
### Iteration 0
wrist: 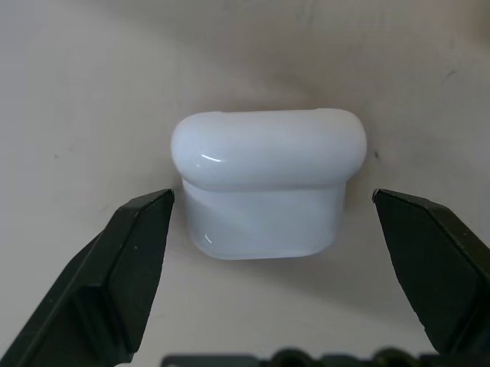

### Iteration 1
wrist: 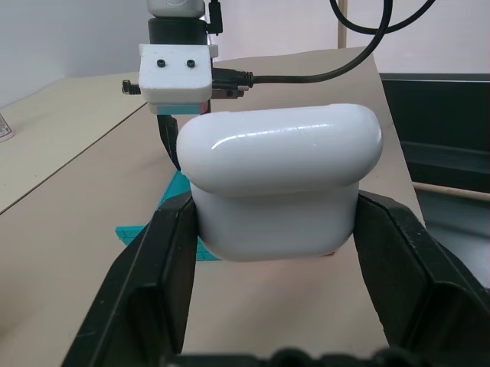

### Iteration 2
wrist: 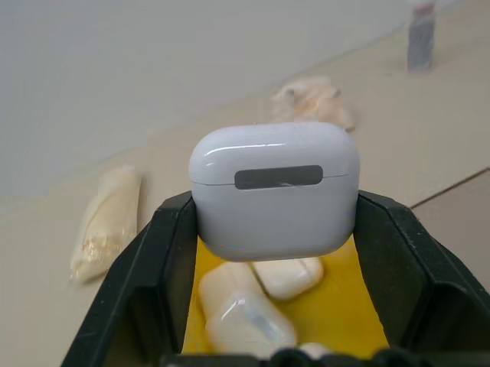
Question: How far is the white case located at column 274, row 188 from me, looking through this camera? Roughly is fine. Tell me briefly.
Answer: About 84 mm from the camera.

